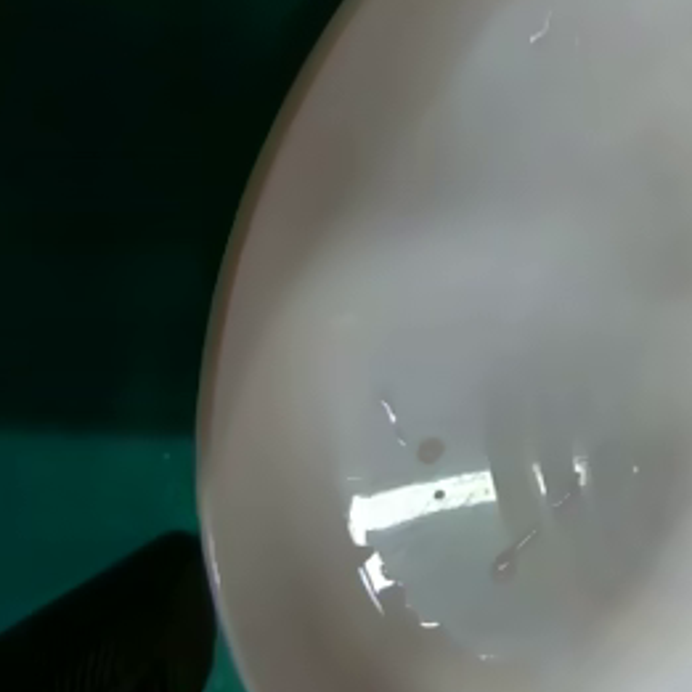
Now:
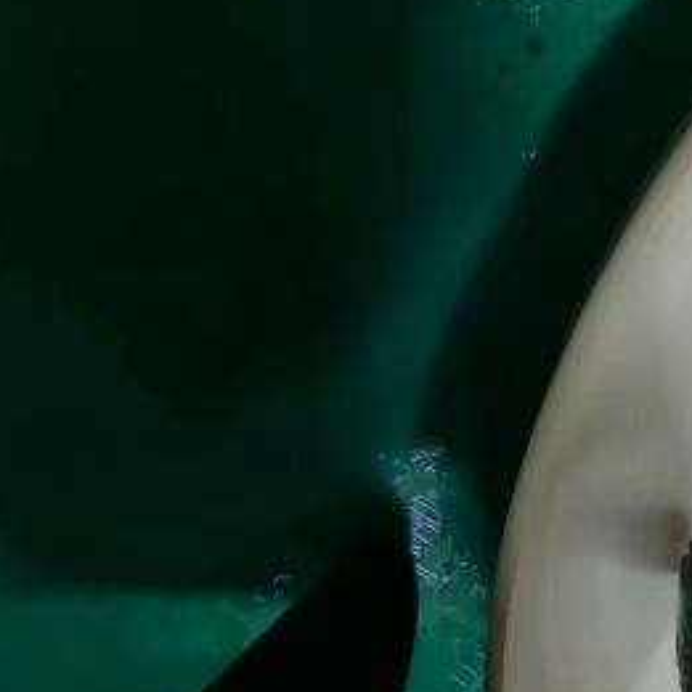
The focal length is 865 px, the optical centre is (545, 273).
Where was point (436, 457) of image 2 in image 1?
moved
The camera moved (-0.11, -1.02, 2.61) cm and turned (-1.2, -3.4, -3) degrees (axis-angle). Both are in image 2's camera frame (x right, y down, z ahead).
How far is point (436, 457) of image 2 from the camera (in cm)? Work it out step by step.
Match in image 1: it moved, so can't triangulate
Depth by eye ≈ 9.2 cm
